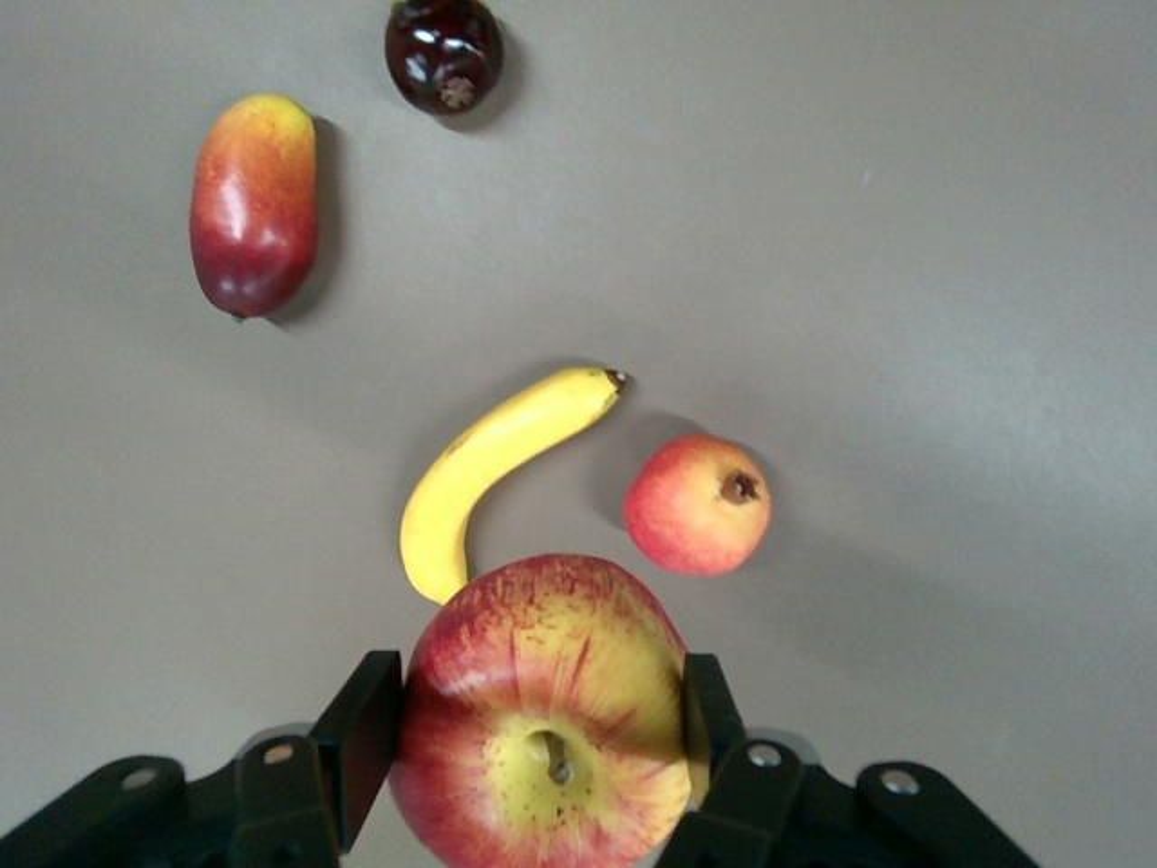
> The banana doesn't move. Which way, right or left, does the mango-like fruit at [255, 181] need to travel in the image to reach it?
right
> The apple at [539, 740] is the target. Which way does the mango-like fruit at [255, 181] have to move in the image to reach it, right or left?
right
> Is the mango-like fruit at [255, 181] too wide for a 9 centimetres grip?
no
